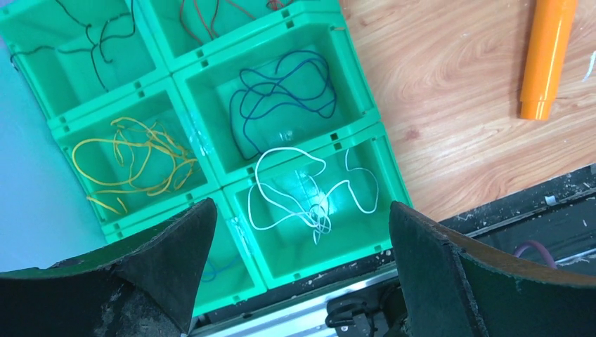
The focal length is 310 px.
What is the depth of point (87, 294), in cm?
6.0
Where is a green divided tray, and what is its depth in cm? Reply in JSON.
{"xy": [313, 31], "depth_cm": 30.7}
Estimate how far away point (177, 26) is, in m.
0.33
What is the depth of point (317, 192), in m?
0.38
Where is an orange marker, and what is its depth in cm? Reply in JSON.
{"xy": [537, 88], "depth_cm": 32.5}
